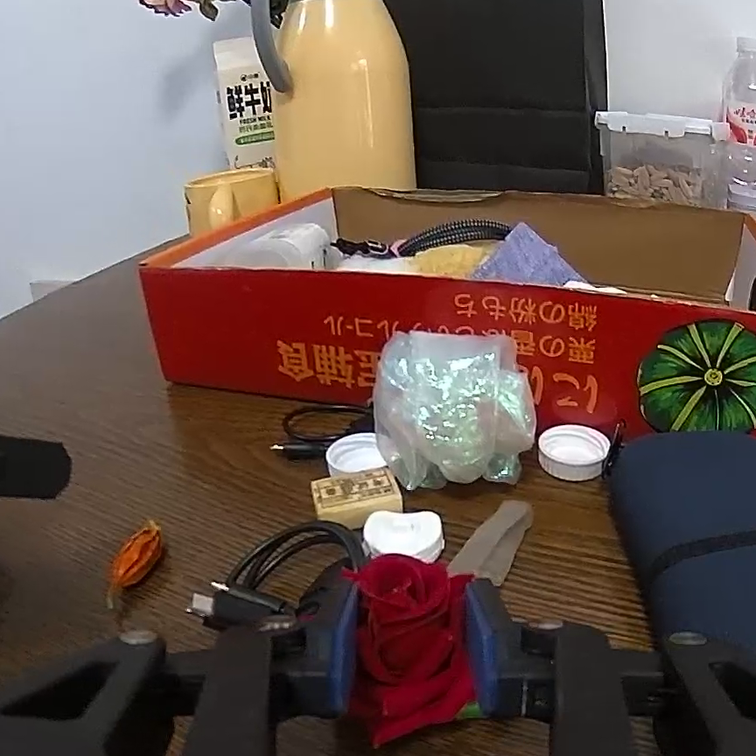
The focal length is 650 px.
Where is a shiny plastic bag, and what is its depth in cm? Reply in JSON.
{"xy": [456, 412], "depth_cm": 22.6}
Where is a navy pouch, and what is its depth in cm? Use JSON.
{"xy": [745, 554], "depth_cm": 17.0}
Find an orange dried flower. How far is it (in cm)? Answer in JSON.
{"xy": [141, 549], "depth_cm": 21.8}
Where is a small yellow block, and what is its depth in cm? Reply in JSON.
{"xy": [354, 493], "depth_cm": 23.8}
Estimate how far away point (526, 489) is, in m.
0.254
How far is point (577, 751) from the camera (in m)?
0.062
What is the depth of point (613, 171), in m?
0.576
